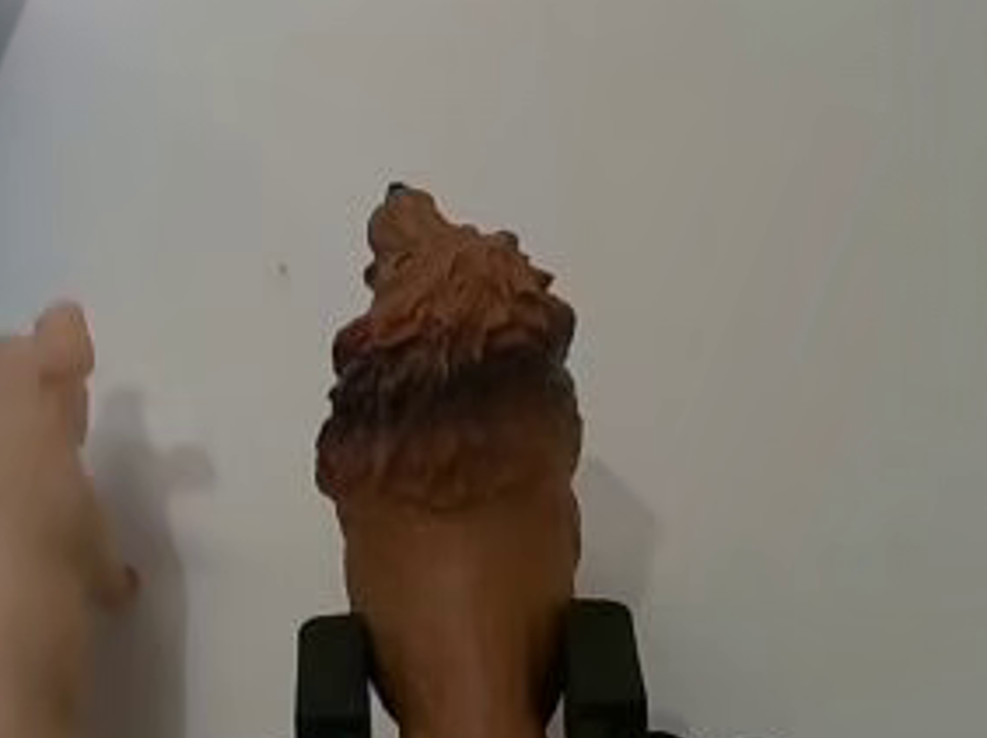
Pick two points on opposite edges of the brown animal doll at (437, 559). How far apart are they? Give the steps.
Physical span ≈ 2.7 cm
Opposite edges: (344, 559), (575, 559)
Span in the image = 575 − 344 = 231 px
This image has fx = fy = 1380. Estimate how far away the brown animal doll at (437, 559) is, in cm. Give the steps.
Distance from the camera = focal length × physical span ÷ span in the image = 1380 × 2.7 ÷ 231 = 16.1 cm
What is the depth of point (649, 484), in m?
0.228
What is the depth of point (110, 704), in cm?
21.4
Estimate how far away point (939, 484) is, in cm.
22.4
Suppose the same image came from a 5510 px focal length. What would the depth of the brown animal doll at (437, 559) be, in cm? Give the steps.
Distance from the camera = focal length × physical span ÷ span in the image = 5510 × 2.7 ÷ 231 = 64.4 cm
